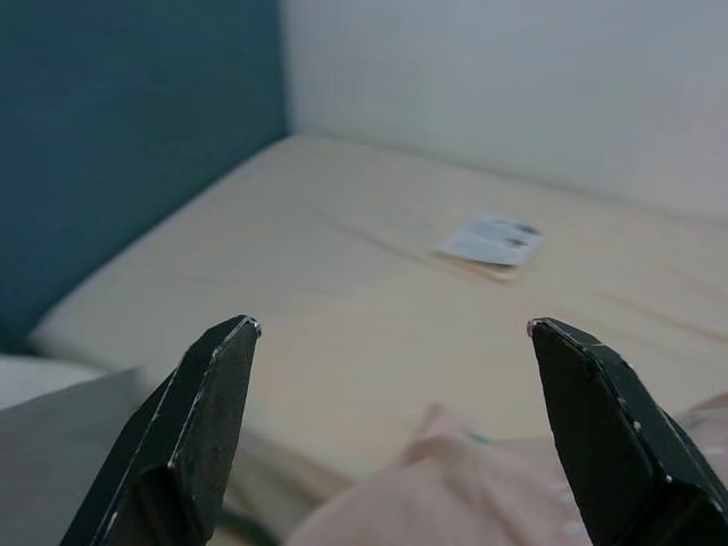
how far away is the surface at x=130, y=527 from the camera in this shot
About 2.5 inches.
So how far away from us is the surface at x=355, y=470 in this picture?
It's about 21.7 inches away.
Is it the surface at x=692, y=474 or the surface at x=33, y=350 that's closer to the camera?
That would be the surface at x=692, y=474.
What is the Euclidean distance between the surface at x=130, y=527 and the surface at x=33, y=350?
Around 36.2 inches.
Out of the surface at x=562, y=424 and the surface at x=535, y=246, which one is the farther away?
I'd go with the surface at x=535, y=246.
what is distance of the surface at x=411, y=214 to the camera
It's 38.1 inches away.
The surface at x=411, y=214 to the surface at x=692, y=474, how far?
Roughly 36.1 inches.
